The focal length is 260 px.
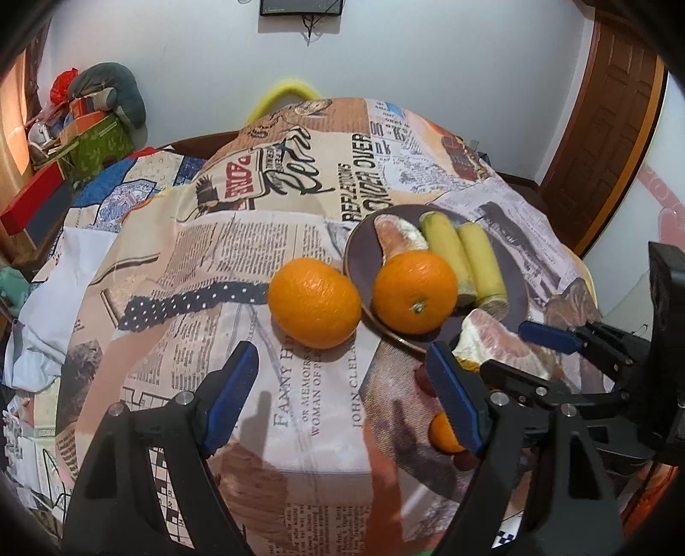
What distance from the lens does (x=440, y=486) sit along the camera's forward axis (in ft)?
0.395

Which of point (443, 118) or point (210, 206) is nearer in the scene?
point (210, 206)

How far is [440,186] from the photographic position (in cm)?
38.4

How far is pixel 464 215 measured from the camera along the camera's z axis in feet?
1.053

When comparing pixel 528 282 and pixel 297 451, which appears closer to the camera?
pixel 297 451

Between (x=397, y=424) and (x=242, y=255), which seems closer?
(x=397, y=424)

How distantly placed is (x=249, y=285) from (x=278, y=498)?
0.537 ft

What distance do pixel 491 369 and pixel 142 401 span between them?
0.801 feet

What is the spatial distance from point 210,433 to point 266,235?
212mm

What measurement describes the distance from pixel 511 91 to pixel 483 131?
40.5 cm

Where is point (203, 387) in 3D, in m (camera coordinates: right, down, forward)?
(-0.049, 0.039, 0.077)

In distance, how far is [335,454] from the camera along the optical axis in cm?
13.5

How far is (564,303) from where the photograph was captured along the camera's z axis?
0.860 feet

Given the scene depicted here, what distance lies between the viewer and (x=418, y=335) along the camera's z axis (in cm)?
19.8

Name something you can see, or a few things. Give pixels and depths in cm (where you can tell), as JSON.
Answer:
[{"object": "wooden door", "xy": [600, 128]}, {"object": "dark round plate", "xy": [520, 295], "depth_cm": 22.6}, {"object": "large pomelo wedge", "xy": [501, 347], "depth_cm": 16.2}, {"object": "newspaper-print tablecloth", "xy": [223, 265], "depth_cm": 22.1}, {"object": "small pomelo segment", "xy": [396, 235], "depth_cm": 25.6}]

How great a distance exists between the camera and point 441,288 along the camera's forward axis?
0.562ft

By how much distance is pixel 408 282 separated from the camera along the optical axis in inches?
6.77

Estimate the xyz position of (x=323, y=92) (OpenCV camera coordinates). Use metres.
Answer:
(-0.108, -1.009, 1.190)
